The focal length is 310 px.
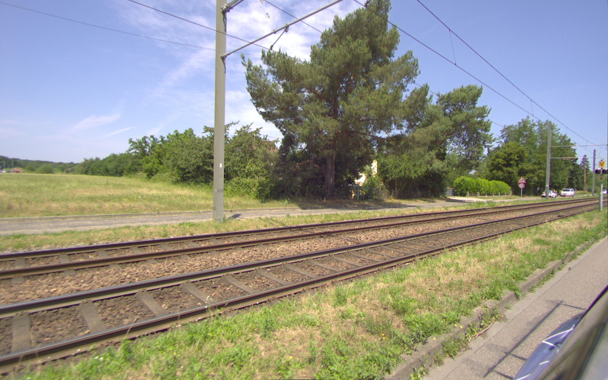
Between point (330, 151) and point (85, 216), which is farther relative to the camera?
point (330, 151)

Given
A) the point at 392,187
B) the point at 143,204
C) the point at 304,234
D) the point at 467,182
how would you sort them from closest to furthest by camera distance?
the point at 304,234
the point at 143,204
the point at 392,187
the point at 467,182

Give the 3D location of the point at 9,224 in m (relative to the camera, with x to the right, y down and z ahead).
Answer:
(-10.49, 1.31, 11.37)

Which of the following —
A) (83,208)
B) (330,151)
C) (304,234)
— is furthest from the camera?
(330,151)

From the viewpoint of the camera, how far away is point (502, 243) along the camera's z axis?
8116 millimetres

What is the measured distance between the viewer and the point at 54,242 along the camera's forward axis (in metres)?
7.82

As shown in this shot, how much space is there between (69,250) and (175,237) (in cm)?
270

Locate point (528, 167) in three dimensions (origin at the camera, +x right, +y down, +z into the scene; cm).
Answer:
(4140, -337, 5704)

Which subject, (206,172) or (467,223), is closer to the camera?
(467,223)

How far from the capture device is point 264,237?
9941mm

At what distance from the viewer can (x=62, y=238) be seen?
8.07 metres

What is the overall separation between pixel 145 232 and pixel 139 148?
72.8 metres

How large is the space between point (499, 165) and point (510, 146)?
155 inches

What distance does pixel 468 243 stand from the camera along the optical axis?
9.83 m

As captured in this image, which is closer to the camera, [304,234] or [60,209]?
[304,234]

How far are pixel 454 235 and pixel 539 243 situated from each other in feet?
13.6

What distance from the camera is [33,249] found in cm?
738

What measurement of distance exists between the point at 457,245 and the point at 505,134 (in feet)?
249

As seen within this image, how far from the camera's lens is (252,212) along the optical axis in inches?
719

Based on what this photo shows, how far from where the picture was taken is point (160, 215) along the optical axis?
51.4 feet

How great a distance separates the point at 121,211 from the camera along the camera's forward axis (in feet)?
50.1

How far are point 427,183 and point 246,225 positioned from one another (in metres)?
30.7

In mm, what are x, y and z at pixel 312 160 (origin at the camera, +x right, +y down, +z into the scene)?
(1026, -2088, 26559)
